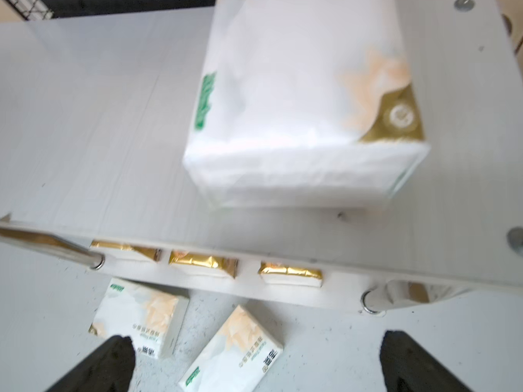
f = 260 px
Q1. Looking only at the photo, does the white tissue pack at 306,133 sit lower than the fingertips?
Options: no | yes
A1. no

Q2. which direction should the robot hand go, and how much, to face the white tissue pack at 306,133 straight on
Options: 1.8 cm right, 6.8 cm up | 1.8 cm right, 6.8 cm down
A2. 1.8 cm right, 6.8 cm up

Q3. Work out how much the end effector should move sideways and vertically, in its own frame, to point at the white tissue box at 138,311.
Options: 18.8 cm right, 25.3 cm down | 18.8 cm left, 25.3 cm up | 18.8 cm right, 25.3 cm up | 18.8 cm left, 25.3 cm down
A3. 18.8 cm left, 25.3 cm down

